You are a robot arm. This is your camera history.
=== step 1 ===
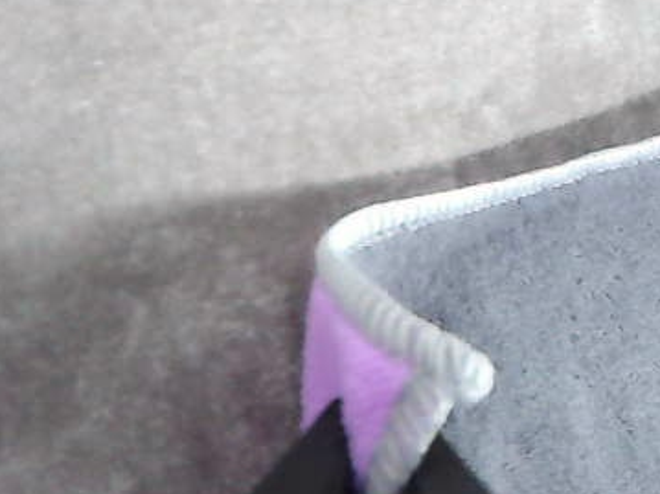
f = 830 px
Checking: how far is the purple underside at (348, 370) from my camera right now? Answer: Around 11.8 cm.
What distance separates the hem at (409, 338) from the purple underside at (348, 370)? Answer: Roughly 1.3 cm.
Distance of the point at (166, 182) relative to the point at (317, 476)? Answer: approx 6.1 cm
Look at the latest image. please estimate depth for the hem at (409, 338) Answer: It's 10.9 cm away.
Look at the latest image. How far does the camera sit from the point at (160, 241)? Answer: 13.8 cm from the camera.
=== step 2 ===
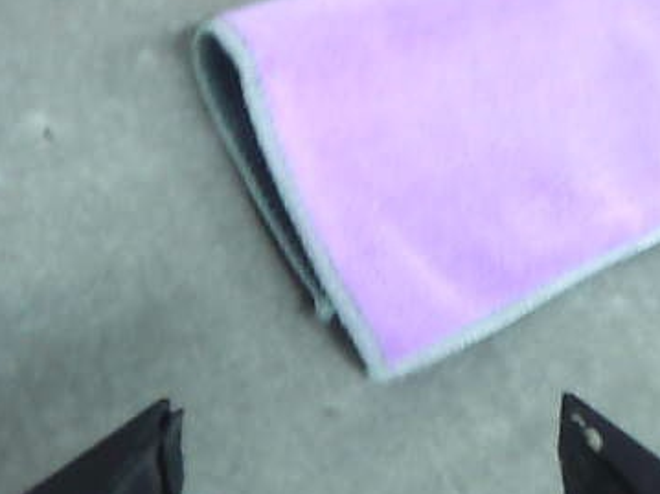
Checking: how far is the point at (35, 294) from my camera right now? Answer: It's roughly 24.9 cm from the lens.
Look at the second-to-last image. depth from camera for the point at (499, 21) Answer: The point at (499, 21) sits about 19.0 cm away.
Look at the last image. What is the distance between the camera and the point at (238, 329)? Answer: 26.4 cm from the camera.
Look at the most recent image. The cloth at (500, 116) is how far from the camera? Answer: It's 31.0 cm away.
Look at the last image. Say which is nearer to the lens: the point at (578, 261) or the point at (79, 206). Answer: The point at (79, 206) is the nearer one.
